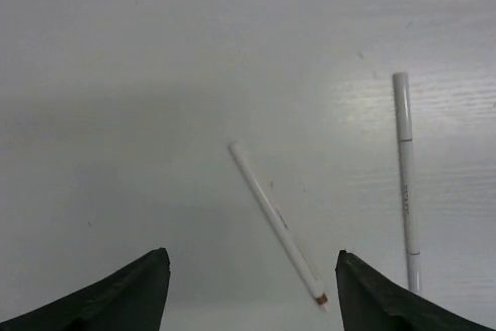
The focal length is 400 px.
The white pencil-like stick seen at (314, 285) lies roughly 5 inches from the fingertips.
